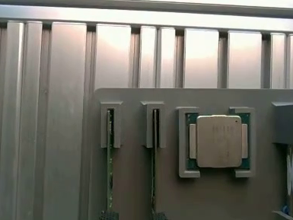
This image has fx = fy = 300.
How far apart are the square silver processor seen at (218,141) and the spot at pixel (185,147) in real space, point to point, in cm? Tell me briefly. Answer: Somewhere around 2.8 cm.
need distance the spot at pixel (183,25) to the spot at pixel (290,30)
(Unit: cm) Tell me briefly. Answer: approx 10.0 cm
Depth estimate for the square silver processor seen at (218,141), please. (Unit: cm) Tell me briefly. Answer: 25.3 cm or so.
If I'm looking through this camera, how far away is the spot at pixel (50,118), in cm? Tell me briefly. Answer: Estimated at 25.7 cm.
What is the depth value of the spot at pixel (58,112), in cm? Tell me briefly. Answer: Roughly 25.8 cm from the viewpoint.
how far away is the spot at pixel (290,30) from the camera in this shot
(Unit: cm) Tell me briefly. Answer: 28.6 cm.
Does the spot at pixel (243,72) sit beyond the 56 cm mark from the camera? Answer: Nope
